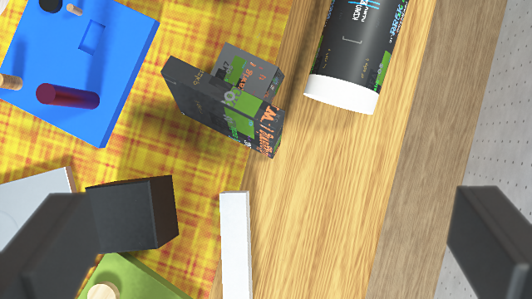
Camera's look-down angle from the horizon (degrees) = 82°
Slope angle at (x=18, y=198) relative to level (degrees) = 0°
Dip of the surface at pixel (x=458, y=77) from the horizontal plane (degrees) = 0°
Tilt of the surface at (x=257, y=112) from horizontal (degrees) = 18°
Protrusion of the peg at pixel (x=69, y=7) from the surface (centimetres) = 1.5 centimeters
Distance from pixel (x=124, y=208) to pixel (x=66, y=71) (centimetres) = 13.7 centimeters
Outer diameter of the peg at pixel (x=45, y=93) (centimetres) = 1.6 centimeters
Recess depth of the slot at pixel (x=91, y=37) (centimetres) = 0.4 centimeters
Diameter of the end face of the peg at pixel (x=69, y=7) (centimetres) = 0.6 centimeters
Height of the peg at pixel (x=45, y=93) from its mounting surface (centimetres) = 6.5 centimeters
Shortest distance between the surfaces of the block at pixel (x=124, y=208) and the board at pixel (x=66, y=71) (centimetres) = 3.1 centimeters
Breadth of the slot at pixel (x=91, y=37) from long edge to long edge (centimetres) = 1.5 centimeters
